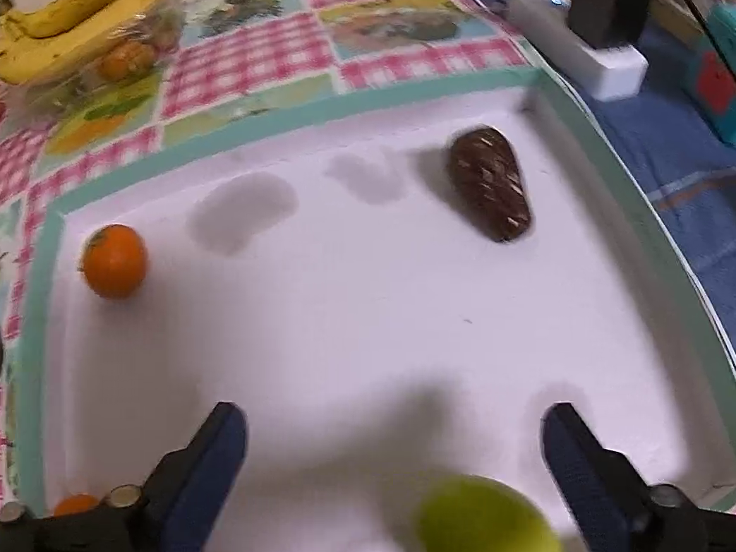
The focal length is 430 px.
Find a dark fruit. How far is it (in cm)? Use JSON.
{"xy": [490, 183], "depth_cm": 18.0}
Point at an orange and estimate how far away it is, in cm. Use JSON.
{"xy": [113, 260], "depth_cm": 17.1}
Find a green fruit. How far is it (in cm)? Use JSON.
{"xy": [490, 544], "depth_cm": 10.7}
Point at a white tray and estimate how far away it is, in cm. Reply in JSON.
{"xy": [48, 345], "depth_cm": 17.0}
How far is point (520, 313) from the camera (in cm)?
17.7
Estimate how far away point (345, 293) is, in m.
0.19
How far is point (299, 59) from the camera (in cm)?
26.2
